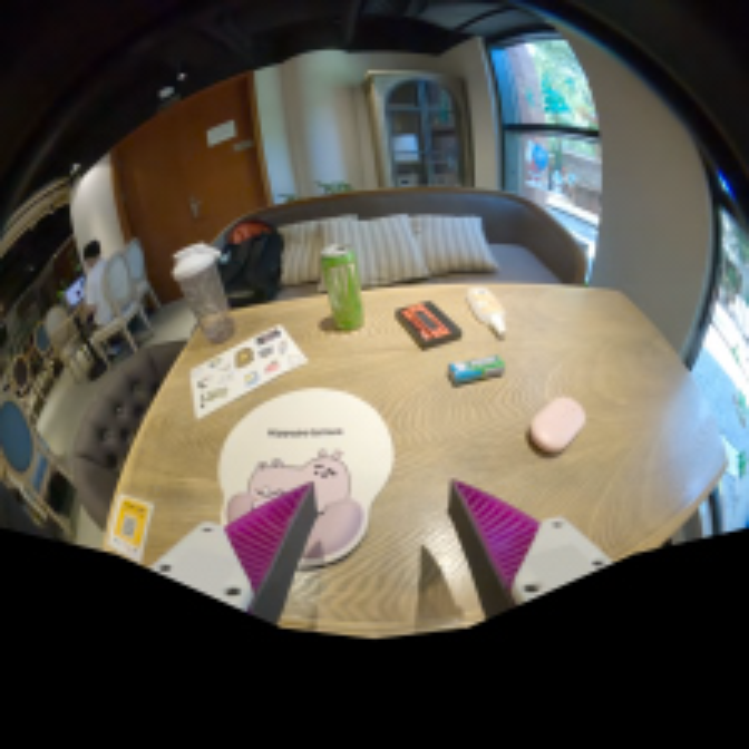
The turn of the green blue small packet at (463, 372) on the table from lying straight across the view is 7 deg.
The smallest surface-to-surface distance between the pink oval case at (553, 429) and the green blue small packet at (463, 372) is 9.0 centimeters.
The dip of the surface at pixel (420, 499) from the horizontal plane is 0 deg.
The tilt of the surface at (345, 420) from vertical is 89 deg.
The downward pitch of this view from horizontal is 43 deg.
